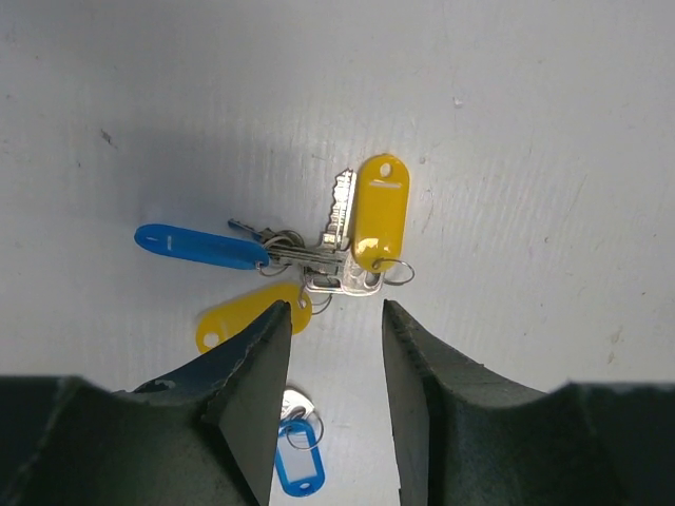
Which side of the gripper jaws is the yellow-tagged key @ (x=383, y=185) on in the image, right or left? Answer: right
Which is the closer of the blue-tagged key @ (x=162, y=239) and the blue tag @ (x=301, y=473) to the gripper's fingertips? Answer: the blue-tagged key
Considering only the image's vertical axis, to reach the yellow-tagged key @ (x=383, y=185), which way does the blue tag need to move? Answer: up
